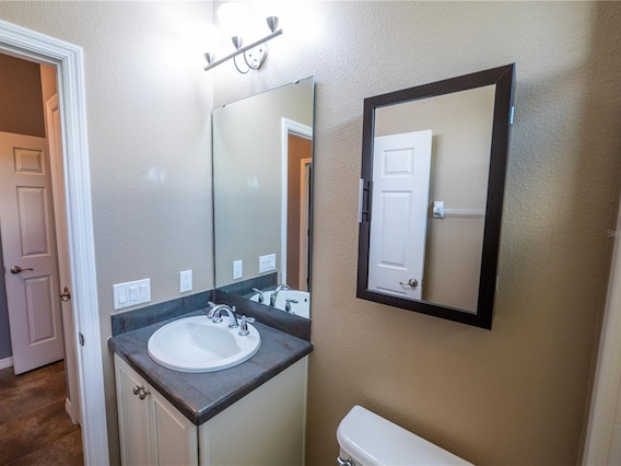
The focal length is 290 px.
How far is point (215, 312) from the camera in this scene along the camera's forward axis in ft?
4.62

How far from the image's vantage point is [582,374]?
0.79 m

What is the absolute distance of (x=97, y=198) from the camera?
1.17 m

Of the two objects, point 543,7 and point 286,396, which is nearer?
point 543,7

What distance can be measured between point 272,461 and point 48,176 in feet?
8.72

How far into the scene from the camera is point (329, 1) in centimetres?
113

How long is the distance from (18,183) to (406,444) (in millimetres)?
3057

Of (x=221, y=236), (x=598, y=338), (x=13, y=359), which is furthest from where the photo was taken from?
(x=13, y=359)

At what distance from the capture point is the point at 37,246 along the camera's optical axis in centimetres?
227

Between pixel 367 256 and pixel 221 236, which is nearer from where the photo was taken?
pixel 367 256

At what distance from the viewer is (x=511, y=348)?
0.87 m

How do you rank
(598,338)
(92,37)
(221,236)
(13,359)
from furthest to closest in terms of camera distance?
(13,359) > (221,236) > (92,37) > (598,338)

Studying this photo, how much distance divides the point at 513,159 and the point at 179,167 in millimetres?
1392

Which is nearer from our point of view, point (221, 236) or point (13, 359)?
point (221, 236)

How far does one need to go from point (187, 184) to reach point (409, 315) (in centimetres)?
123

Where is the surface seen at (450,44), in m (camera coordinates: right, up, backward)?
(0.43, 0.59, -0.91)

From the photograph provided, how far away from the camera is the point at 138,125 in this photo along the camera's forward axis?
127 cm

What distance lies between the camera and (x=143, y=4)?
125cm

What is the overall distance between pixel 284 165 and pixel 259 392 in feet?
3.16

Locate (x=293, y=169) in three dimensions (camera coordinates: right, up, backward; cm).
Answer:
(-8, 30, -132)

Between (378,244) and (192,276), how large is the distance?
1.06 metres

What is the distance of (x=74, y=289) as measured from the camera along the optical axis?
1.15 meters

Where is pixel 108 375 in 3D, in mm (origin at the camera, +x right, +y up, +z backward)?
(-933, -658, -1268)
